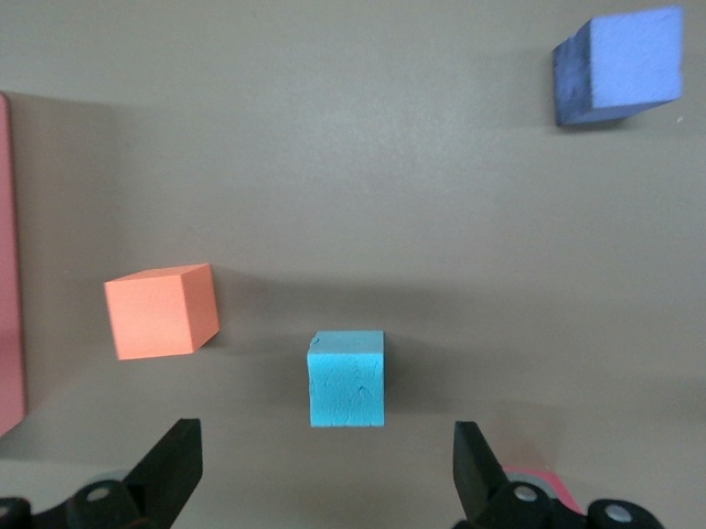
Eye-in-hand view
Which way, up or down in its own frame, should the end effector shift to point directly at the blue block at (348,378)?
down
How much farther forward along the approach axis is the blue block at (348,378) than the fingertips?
roughly 158 mm
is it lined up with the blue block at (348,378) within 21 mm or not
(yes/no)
no
